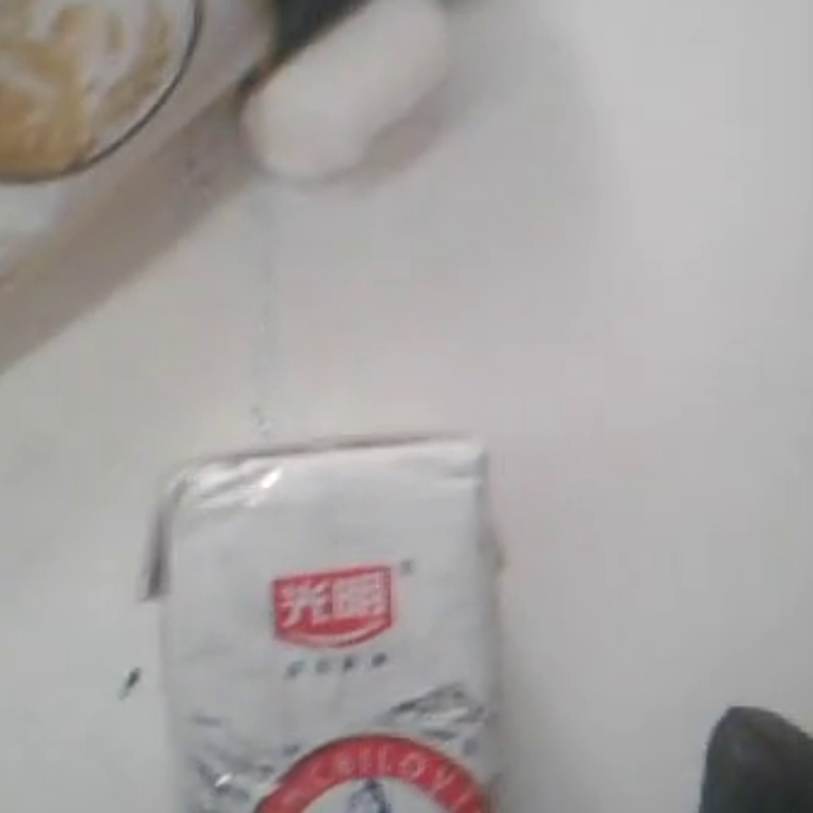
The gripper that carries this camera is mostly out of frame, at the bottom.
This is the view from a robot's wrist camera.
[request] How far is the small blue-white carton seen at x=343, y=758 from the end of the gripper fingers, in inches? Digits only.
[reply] 1.4
